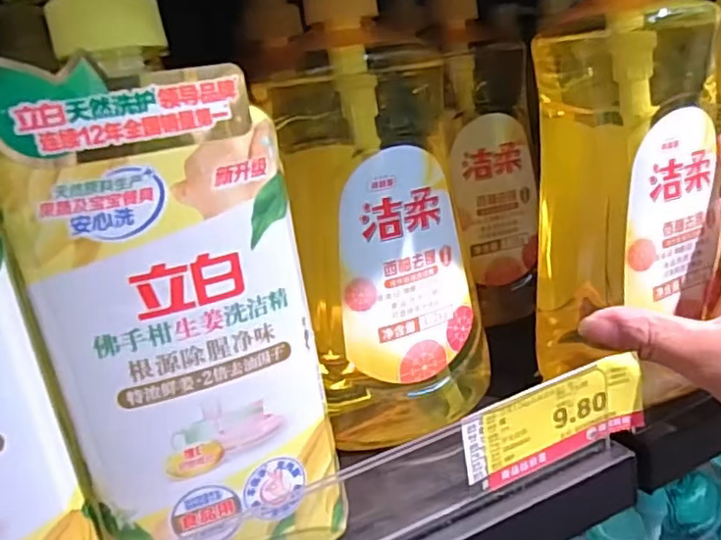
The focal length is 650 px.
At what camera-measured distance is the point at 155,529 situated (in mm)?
242

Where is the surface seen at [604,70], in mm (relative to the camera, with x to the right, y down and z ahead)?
(128, -104, 333)

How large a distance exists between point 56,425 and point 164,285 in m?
0.06

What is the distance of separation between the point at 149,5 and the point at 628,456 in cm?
28.1

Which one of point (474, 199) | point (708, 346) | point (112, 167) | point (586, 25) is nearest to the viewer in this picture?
point (112, 167)

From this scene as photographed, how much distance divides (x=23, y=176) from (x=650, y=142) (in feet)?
0.86

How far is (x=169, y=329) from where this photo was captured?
0.741ft

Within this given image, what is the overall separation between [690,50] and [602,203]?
3.46 inches

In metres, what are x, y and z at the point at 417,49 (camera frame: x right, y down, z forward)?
(0.029, -0.110, 0.325)

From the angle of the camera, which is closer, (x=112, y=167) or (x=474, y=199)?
(x=112, y=167)

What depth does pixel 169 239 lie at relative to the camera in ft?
0.72

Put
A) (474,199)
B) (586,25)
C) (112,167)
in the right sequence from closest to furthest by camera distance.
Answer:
1. (112,167)
2. (586,25)
3. (474,199)

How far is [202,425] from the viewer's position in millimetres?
238

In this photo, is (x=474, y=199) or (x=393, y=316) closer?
(x=393, y=316)

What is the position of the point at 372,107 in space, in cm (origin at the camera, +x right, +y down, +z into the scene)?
(0.6, -8.1, 32.6)

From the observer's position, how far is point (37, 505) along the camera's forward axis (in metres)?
0.22

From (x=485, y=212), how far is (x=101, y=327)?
29.1 centimetres

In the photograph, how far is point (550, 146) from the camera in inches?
13.74

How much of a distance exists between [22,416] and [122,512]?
52mm

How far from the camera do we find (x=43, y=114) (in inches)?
7.88

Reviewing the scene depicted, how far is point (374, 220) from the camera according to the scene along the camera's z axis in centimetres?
31.0

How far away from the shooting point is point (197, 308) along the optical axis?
0.748 feet

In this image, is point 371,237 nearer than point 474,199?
Yes
